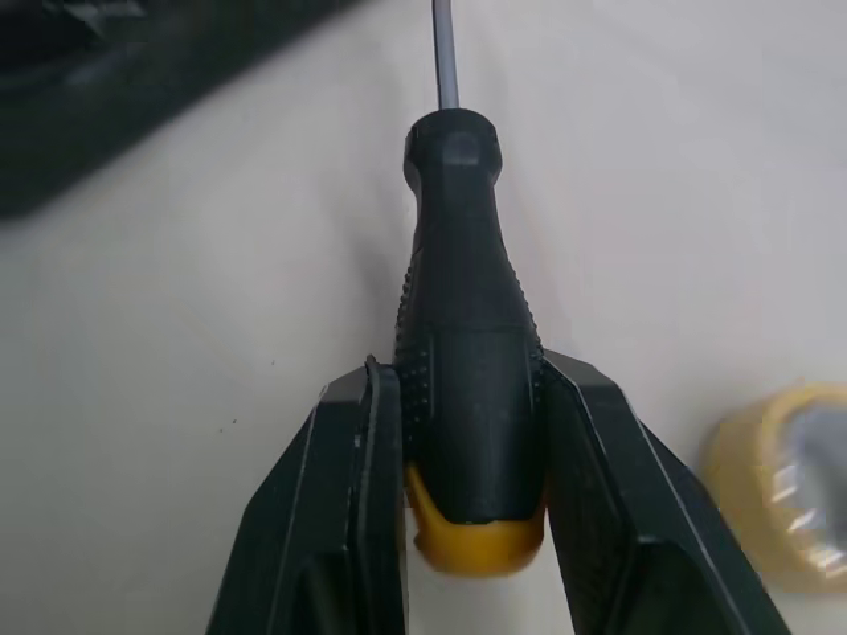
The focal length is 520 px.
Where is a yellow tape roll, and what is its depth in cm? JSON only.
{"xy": [782, 491], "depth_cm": 10.9}
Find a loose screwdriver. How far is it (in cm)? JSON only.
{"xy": [465, 263], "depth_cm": 8.7}
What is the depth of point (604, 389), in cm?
7.2
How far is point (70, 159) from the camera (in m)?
0.122
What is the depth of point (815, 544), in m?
0.103
